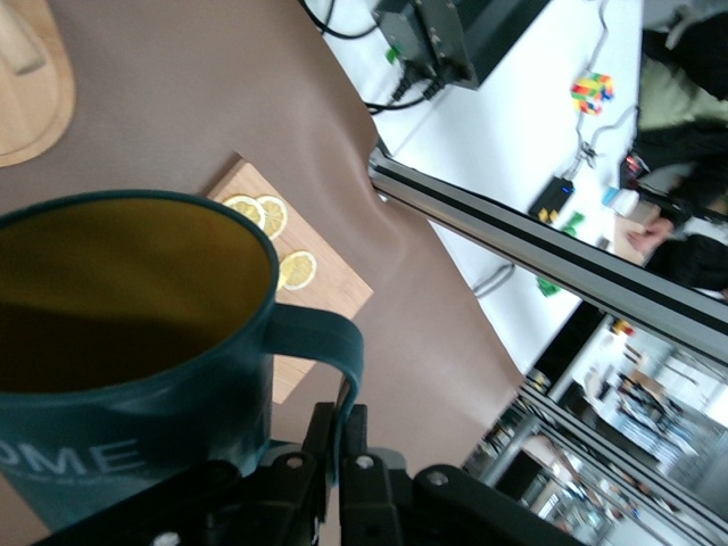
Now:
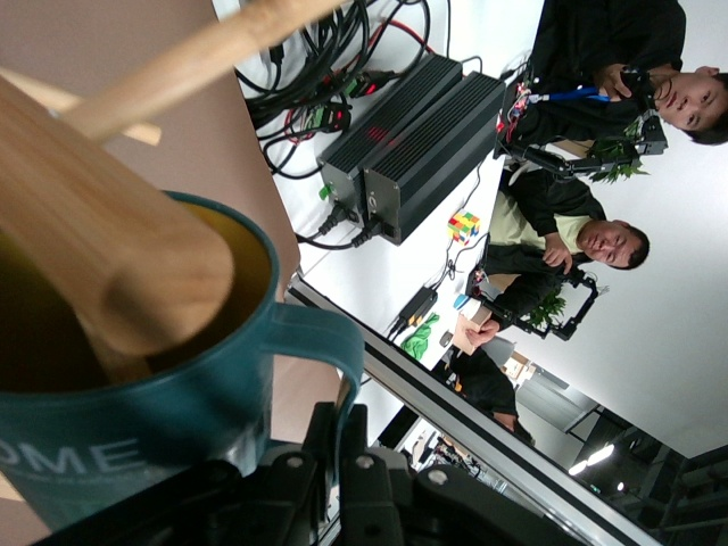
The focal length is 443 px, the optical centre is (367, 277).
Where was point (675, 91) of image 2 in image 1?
out of view
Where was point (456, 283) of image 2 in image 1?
[601, 174]
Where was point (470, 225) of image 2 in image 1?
[598, 87]
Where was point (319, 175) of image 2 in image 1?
[378, 32]
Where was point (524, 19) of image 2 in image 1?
out of view
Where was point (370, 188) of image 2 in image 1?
[428, 23]
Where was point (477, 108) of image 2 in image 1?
out of view
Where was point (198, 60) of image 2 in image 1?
out of view
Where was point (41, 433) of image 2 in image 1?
on the gripper
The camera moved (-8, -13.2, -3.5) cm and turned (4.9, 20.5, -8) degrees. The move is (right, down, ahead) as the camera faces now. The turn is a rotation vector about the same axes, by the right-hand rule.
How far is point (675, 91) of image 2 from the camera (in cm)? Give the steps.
Same point in image 1: out of view, so can't triangulate
Estimated depth ≈ 128.5 cm
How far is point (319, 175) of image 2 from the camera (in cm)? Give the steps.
Same point in image 1: (378, 32)
Lens distortion: small
Corrected for the turn = (378, 32) rotated by (-4.9, -20.5, 8) degrees = (250, 63)
Parallax in y = 63 - 175 = -112 px
Pixels from centre = 63 - 277 = -214 px
Depth = (focal length · move down - pixels from centre · move ahead) / parallax = (443 · (-13.2) - (-214) · (-3.5)) / (-112) = (-5847.6 - 749) / (-112) = -6596.6 / (-112) = 58.9 cm
